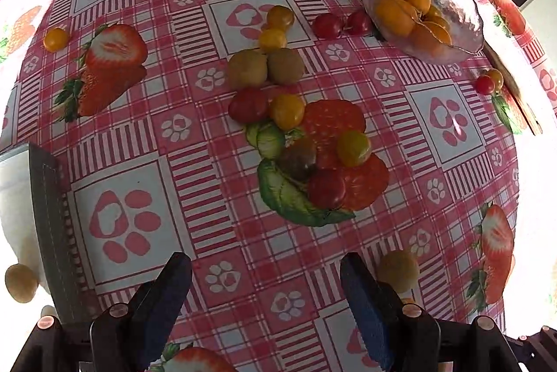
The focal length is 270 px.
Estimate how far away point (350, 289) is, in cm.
10.0
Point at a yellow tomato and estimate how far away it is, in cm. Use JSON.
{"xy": [285, 110], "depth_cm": 15.2}
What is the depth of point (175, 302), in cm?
9.2
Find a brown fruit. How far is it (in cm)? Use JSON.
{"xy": [285, 65], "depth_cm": 15.7}
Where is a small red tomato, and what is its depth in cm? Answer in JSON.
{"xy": [246, 106], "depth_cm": 15.1}
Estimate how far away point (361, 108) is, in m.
0.176
